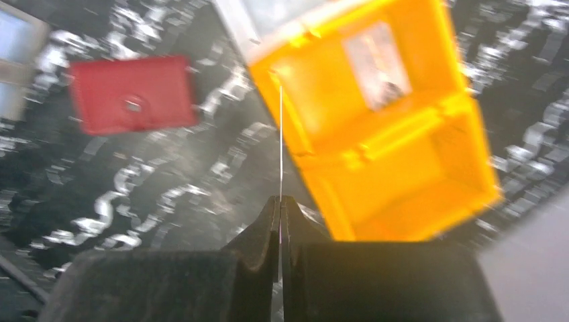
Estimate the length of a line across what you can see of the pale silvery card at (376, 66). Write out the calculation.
Actual span ≈ 5.8 cm
Opposite edges: (354, 75), (400, 57)
Span in the image = √((400 − 354)² + (75 − 57)²) = 49 px
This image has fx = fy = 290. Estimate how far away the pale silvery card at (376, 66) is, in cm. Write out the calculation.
Distance = focal length × actual span / span in the image = 290 × 5.8 / 49 = 34.3 cm
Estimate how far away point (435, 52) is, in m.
0.289
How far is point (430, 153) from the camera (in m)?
0.369
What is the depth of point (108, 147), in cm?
31.7
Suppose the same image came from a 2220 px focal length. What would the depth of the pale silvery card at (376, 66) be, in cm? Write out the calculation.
Distance = focal length × actual span / span in the image = 2220 × 5.8 / 49 = 262.8 cm
